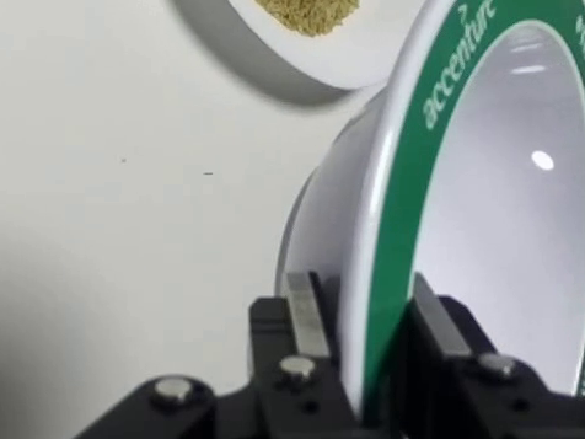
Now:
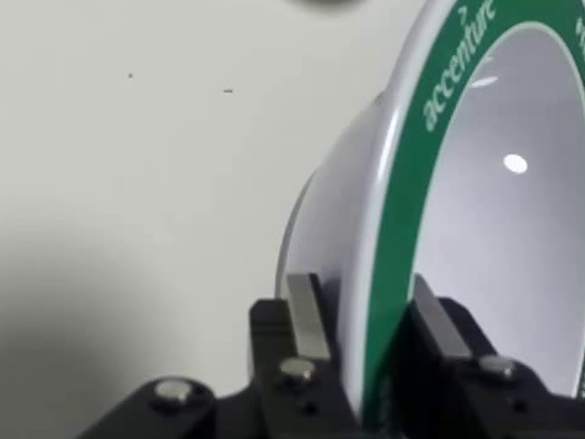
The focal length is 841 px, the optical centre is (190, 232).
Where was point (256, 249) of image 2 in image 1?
[225, 298]
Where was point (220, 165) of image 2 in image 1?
[197, 231]
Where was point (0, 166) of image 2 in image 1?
[13, 224]
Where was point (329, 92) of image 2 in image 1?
[304, 177]
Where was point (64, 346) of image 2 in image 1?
[52, 358]
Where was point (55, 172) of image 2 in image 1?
[56, 230]
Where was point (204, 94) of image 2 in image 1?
[187, 176]
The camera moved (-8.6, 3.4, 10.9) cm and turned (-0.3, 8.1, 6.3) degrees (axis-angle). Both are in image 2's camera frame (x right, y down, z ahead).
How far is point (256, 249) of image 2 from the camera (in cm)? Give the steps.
In image 1: (225, 298)
Lens distortion: small
Without the rotation = (225, 298) rotated by (0.3, -8.1, -6.3) degrees = (113, 296)
Shift in x = 113 − 256 = -143 px
Pixels from centre = 113 − 190 = -77 px
Depth = (focal length × move right − pixels from centre × move ahead) ÷ shift = (841 × (-8.6) − (-77) × 10.9) ÷ (-143) = (-7232.6 − (-839.3)) ÷ (-143) = -6393.3 ÷ (-143) = 44.7 cm
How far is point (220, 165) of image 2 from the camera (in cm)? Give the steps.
In image 1: (197, 231)
Lens distortion: small
Without the rotation = (197, 231) rotated by (0.3, -8.1, -6.3) degrees = (77, 232)
Shift in x = 77 − 220 = -143 px
Pixels from centre = 77 − 190 = -113 px
Depth = (focal length × move right − pixels from centre × move ahead) ÷ shift = (841 × (-8.6) − (-113) × 10.9) ÷ (-143) = (-7232.6 − (-1231.7)) ÷ (-143) = -6000.9 ÷ (-143) = 42.0 cm
